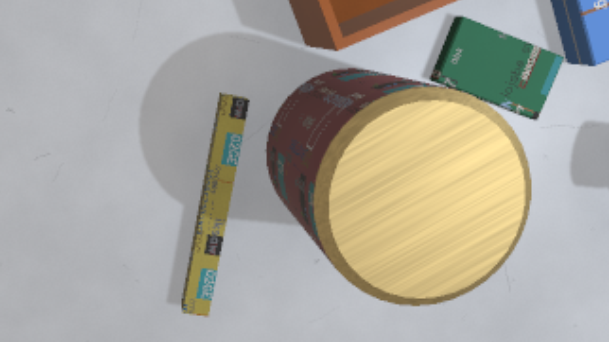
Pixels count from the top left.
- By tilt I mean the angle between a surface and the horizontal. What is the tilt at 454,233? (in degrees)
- 0 degrees.
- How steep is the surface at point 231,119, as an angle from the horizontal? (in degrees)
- 0 degrees.
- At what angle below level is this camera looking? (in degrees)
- 75 degrees.
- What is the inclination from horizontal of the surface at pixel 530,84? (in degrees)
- 0 degrees.
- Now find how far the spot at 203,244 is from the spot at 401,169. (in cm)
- 12.3 cm.
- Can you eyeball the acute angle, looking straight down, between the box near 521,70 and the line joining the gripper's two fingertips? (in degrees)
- 22 degrees.
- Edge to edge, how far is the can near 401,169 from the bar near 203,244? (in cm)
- 1.2 cm.
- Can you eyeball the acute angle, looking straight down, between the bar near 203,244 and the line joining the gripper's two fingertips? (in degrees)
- 78 degrees.
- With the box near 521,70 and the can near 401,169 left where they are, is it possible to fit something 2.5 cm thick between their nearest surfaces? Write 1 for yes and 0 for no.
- 0
